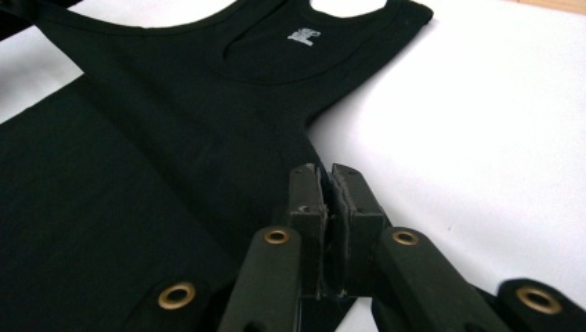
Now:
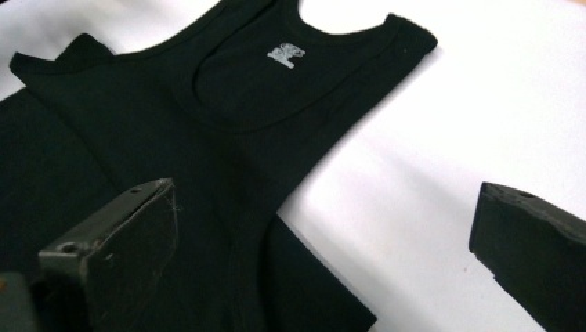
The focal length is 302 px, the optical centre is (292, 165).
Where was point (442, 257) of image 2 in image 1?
[428, 221]
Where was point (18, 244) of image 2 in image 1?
[26, 243]
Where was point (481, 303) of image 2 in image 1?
[466, 257]
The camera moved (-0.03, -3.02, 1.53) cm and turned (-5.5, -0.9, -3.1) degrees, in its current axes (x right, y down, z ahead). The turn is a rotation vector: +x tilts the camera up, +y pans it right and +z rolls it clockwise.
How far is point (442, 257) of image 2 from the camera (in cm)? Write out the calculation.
Match in image 1: (428, 221)
Lens distortion: small
Corrected for the turn = (428, 221) rotated by (5.5, 0.9, 3.1) degrees = (429, 199)
Disparity in y = 199 - 257 = -58 px
Pixels from centre = 199 - 165 = 34 px
Depth = (focal length · move down - pixels from centre · move ahead) / disparity = (302 · (-3.02) - 34 · 1.53) / (-58) = (-912.04 - 52.02) / (-58) = -964.06 / (-58) = 16.6 cm
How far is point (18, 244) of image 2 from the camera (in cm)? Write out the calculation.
Match in image 1: (26, 243)
Lens distortion: small
Corrected for the turn = (26, 243) rotated by (5.5, 0.9, 3.1) degrees = (36, 198)
Disparity in y = 198 - 244 = -46 px
Pixels from centre = 198 - 165 = 33 px
Depth = (focal length · move down - pixels from centre · move ahead) / disparity = (302 · (-3.02) - 33 · 1.53) / (-46) = (-912.04 - 50.49) / (-46) = -962.53 / (-46) = 20.9 cm
